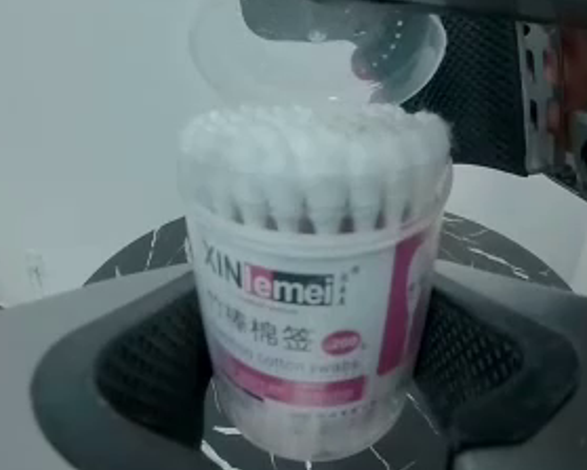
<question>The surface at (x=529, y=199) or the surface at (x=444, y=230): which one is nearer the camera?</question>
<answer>The surface at (x=444, y=230) is closest.</answer>
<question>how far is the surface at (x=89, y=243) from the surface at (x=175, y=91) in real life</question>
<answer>0.628 m</answer>
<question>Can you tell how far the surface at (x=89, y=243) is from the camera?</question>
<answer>That's 1.044 m.</answer>
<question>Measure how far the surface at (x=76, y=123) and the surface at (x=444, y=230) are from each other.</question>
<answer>~1.061 m</answer>
